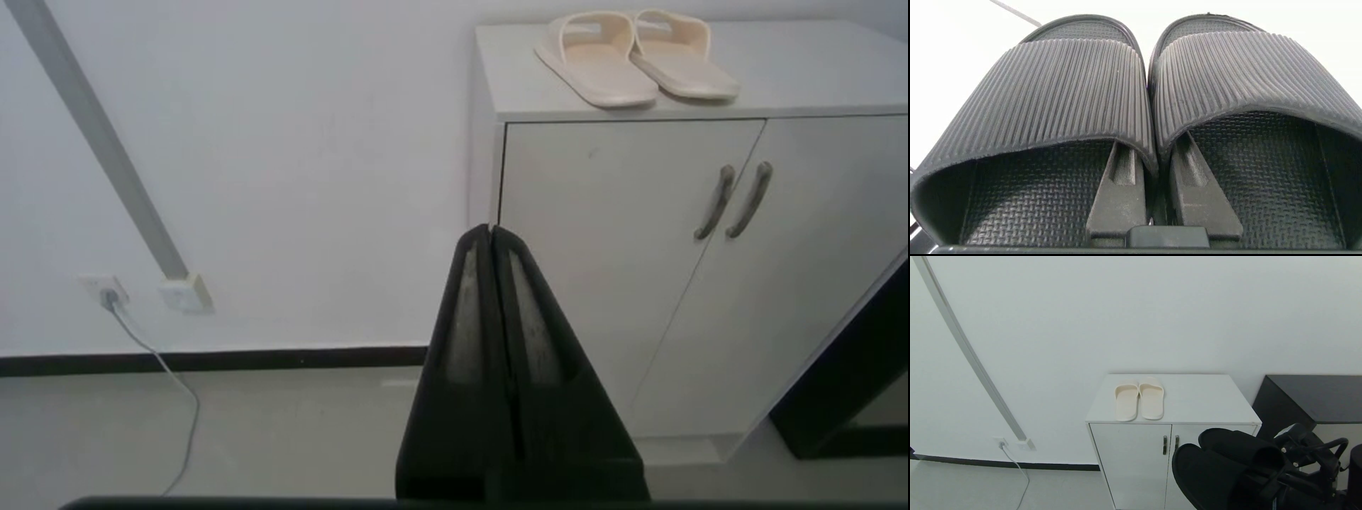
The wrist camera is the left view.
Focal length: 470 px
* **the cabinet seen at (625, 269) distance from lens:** 481mm
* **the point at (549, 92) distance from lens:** 387mm
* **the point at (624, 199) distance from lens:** 421mm
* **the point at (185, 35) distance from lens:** 539mm
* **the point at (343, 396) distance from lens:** 899mm
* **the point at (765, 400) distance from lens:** 670mm
